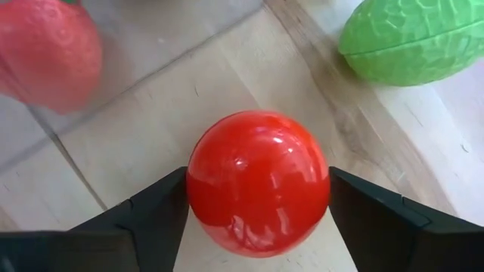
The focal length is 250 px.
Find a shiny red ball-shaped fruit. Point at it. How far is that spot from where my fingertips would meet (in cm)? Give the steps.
Where the fingertips would meet: pixel (265, 176), depth ≈ 10.9 cm
Shiny red ball-shaped fruit: pixel (258, 177), depth ≈ 7.9 cm
Ahead = object depth - fingertip depth = 7.9 - 10.9 = -3.0 cm
Right of the fingertips ≈ -0.5 cm
Down from the fingertips ≈ -0.5 cm
Distance = √(ahead² + right² + down²) = √((-3.0)² + (-0.5)² + (-0.5)²) = 3.1 cm
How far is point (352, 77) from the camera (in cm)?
12.9
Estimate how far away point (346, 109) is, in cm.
12.8
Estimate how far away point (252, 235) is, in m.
0.081
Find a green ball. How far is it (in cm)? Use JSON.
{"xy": [412, 40], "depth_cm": 9.2}
